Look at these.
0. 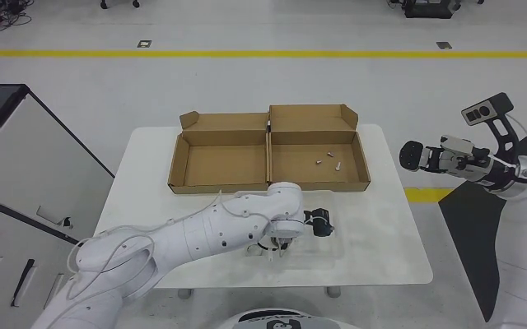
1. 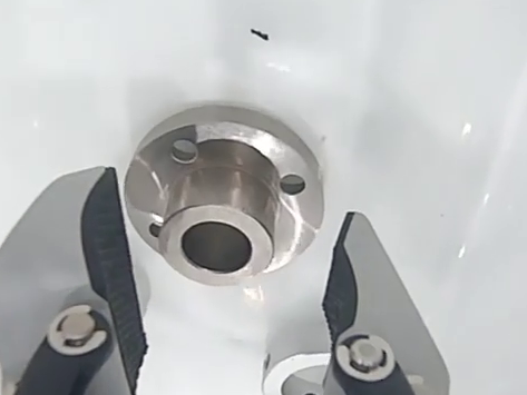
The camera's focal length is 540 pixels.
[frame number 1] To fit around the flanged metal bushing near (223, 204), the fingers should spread 53 mm.
